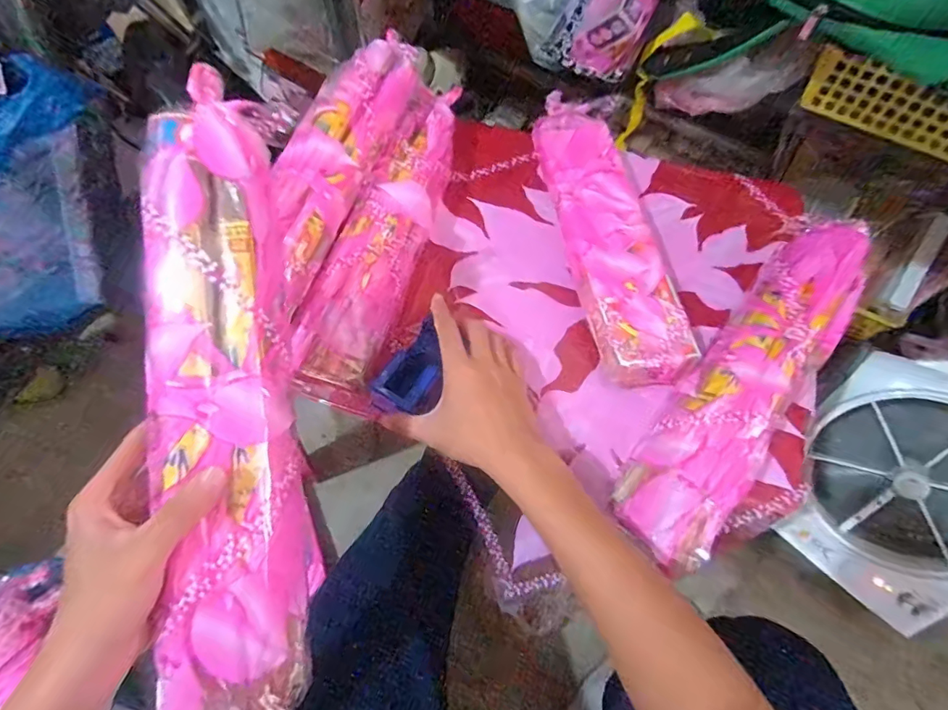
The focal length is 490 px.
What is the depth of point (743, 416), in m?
0.420
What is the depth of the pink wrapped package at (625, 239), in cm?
56.2
